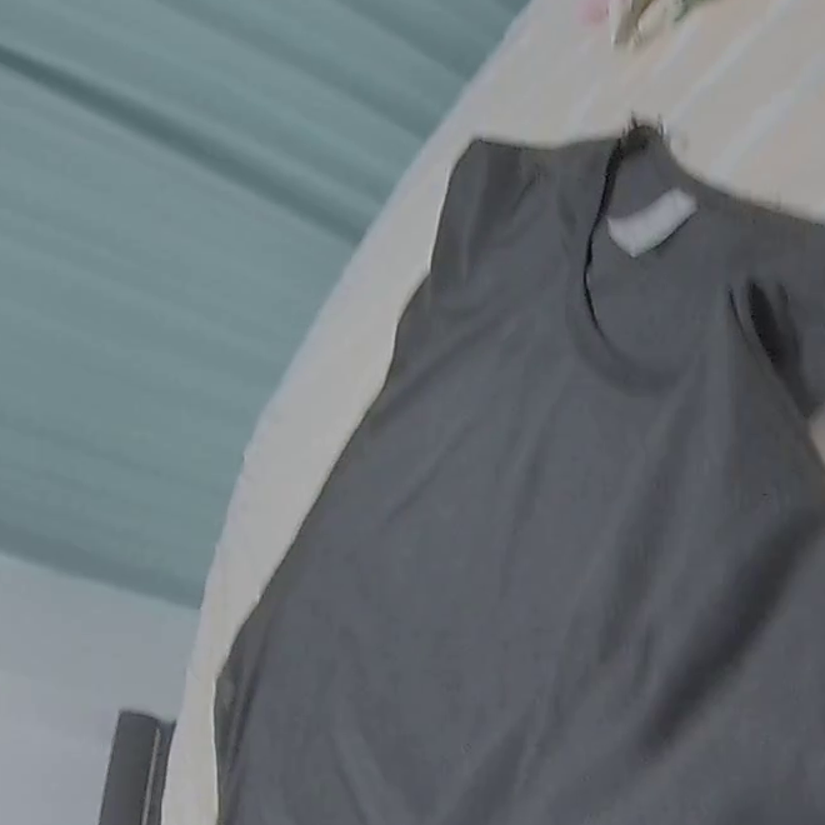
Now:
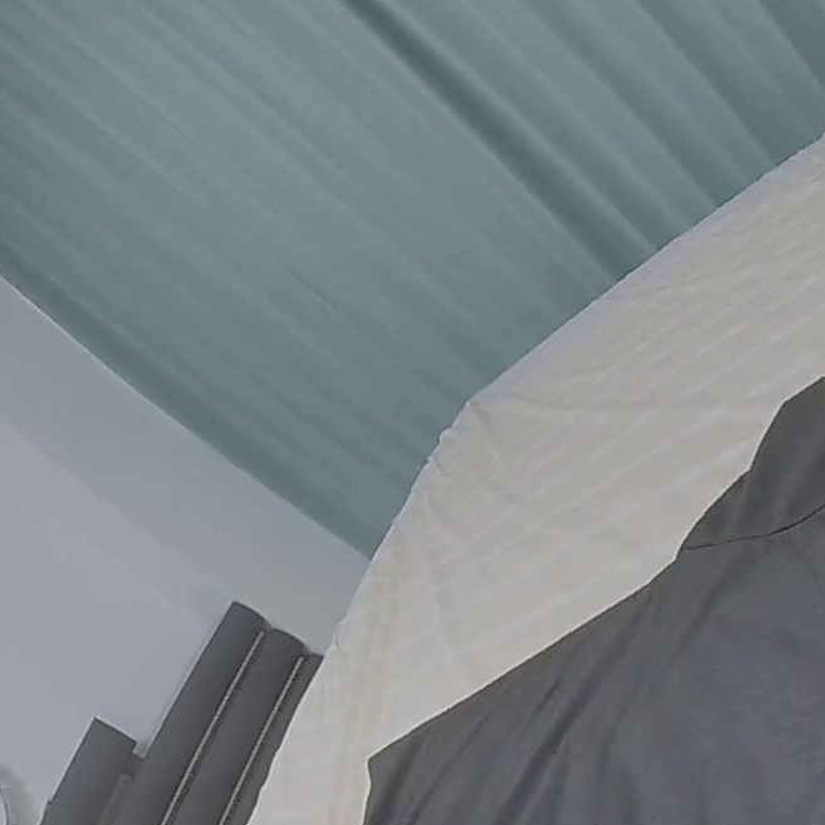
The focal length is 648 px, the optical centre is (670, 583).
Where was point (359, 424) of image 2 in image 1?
[175, 488]
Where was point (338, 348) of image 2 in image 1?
[128, 418]
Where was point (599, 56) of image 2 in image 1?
[282, 43]
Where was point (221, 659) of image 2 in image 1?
[128, 772]
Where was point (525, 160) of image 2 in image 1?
[243, 166]
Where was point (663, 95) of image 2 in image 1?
[353, 59]
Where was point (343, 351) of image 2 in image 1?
[134, 420]
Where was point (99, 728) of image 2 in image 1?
out of view
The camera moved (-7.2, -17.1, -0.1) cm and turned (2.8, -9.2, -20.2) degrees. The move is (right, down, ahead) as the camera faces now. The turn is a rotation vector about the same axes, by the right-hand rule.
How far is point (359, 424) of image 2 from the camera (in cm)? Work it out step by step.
Same point in image 1: (175, 488)
Lens distortion: too large to triangulate
Depth by eye ≈ 209.2 cm
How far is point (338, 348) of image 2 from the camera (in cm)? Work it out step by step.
Same point in image 1: (128, 418)
Lens distortion: too large to triangulate
Depth by eye ≈ 185.4 cm
